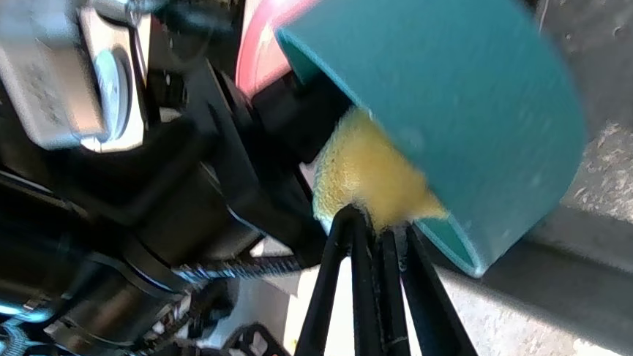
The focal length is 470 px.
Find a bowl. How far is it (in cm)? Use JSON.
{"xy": [464, 98], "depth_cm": 12.3}
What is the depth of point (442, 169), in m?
0.12
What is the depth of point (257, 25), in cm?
59.6
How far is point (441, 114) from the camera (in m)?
0.12
